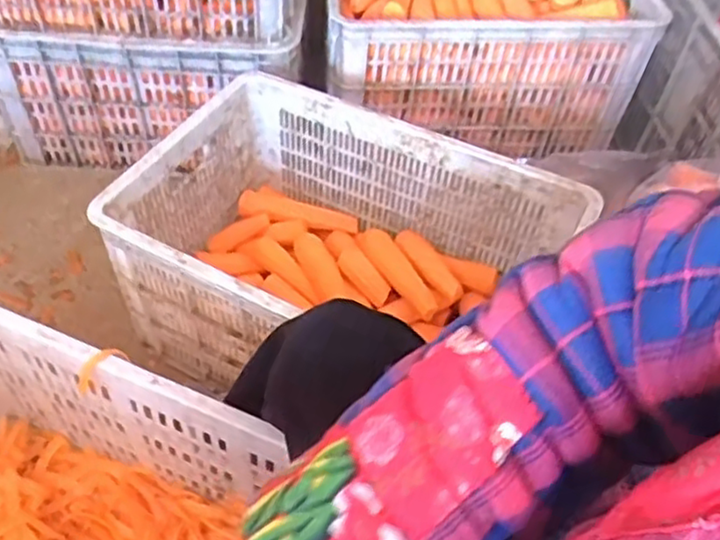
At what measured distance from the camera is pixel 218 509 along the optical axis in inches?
30.23

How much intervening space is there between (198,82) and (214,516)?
67.5 cm

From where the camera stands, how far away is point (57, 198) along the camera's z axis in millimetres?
1179

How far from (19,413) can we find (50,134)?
1.796ft

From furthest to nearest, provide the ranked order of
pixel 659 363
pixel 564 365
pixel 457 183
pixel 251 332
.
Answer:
pixel 457 183 → pixel 251 332 → pixel 564 365 → pixel 659 363

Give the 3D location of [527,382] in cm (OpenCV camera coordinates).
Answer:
(7.1, 4.8, 29.8)

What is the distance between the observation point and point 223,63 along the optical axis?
106.1 cm

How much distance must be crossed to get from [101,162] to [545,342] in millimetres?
1096

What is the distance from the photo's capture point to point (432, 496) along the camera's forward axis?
0.29 meters

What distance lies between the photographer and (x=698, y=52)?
113.7 centimetres

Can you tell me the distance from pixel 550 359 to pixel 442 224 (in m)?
0.71

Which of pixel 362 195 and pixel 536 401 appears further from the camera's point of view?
pixel 362 195

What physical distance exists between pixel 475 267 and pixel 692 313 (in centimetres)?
74.8

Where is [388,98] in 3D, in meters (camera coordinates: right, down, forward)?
(0.045, -0.278, 1.140)

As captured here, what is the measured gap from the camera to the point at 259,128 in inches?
41.02

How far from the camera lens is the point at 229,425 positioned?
0.63 metres

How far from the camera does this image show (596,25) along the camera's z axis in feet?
3.55

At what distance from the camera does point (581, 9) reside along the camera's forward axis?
44.56 inches

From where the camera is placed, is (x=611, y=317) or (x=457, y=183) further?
(x=457, y=183)

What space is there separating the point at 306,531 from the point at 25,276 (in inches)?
36.52

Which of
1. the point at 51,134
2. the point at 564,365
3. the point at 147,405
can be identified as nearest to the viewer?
the point at 564,365

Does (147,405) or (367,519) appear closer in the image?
(367,519)

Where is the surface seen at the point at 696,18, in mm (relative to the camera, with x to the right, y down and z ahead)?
(509, -380, 1110)
